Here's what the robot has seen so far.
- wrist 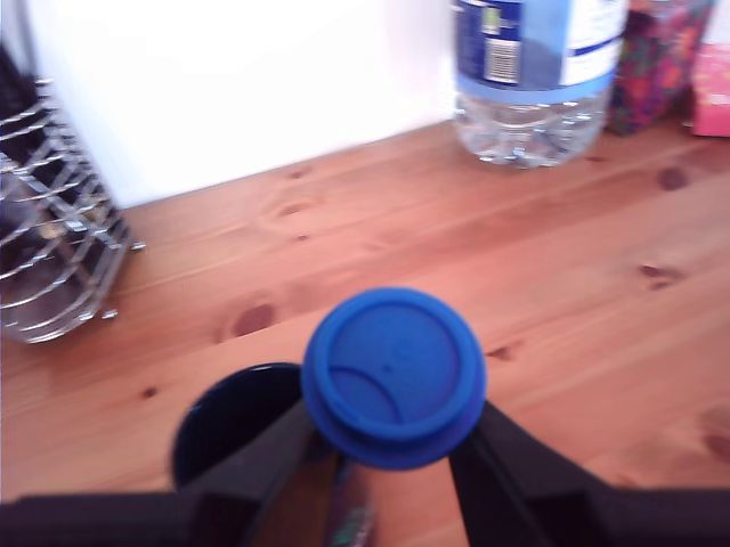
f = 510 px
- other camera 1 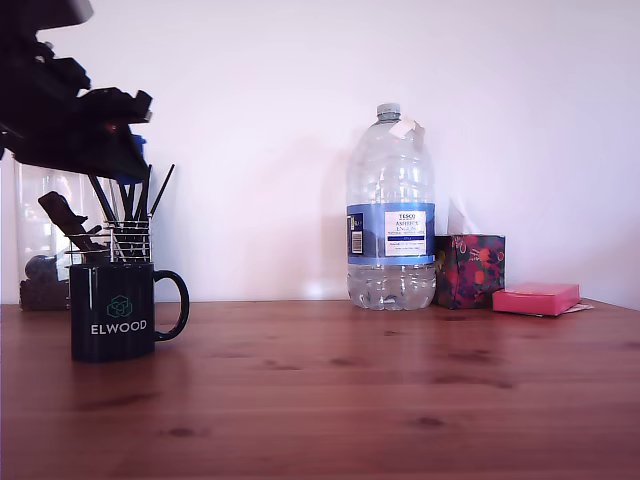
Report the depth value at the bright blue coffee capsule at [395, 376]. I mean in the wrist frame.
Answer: About 96 mm.
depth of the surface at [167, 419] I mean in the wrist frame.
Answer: 350 mm or so.
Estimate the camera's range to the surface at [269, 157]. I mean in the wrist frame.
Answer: 573 mm.
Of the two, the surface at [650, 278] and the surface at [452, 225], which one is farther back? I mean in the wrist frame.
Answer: The surface at [452, 225] lies farther out.
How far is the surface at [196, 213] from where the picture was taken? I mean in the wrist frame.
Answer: I'd say 533 mm.
